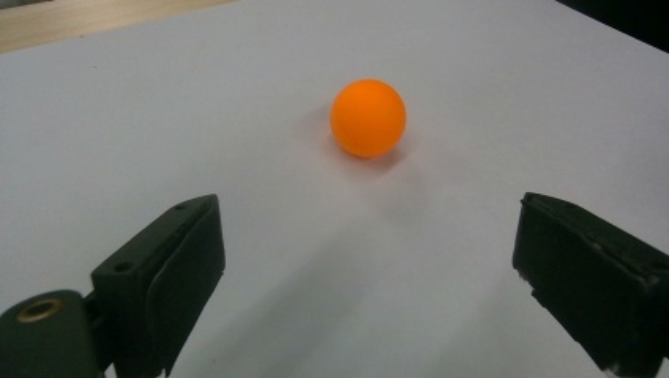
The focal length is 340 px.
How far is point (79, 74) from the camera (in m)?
0.203
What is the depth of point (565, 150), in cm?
21.5
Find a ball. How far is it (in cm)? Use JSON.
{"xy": [368, 118], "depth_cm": 16.6}
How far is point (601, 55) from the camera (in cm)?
29.6
